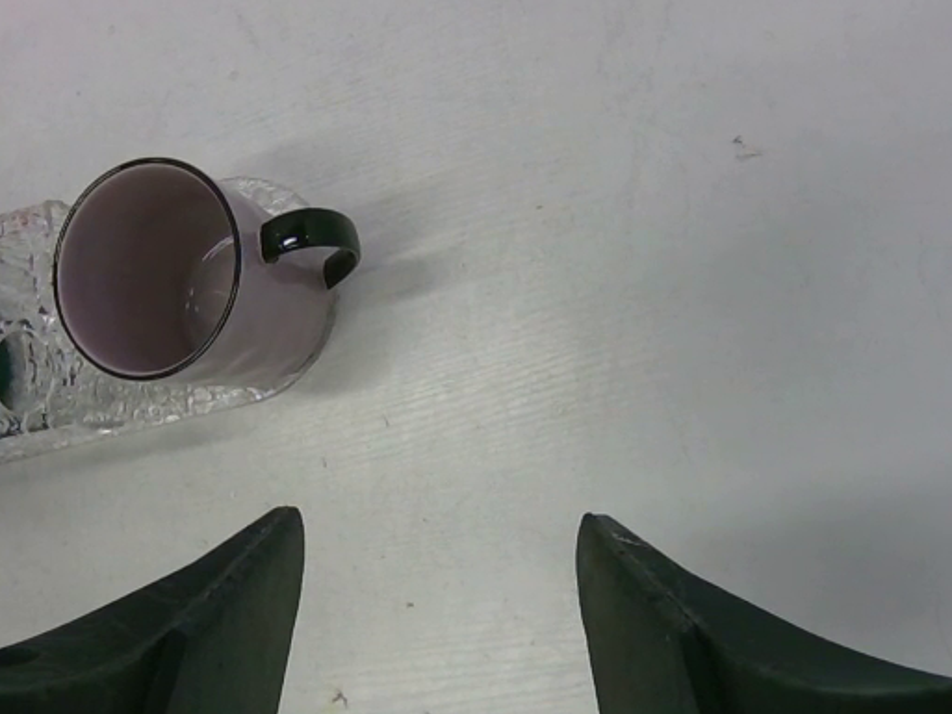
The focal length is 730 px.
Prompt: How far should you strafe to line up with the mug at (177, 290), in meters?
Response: left 0.132 m

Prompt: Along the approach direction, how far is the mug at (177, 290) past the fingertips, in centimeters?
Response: 20.5 cm

